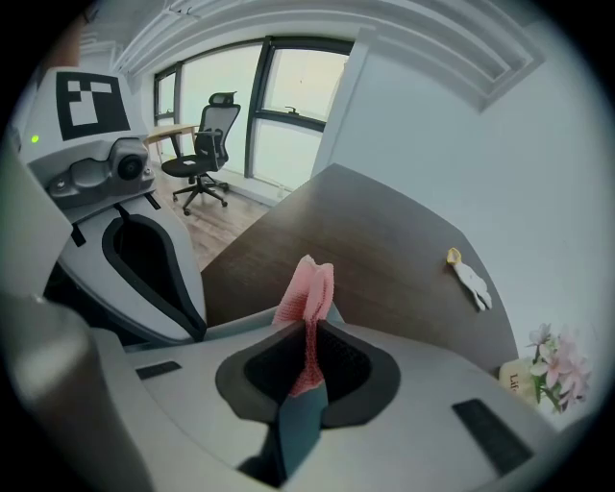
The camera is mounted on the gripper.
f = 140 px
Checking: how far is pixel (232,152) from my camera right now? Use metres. I'd estimate 1.697 m.
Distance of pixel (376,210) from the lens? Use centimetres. Estimated at 36.4 cm.
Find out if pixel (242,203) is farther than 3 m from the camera Nope.
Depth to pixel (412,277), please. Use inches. Depth: 8.8 in.
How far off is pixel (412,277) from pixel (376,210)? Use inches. That's roughly 8.2 in.
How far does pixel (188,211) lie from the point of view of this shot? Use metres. That's 1.264 m.
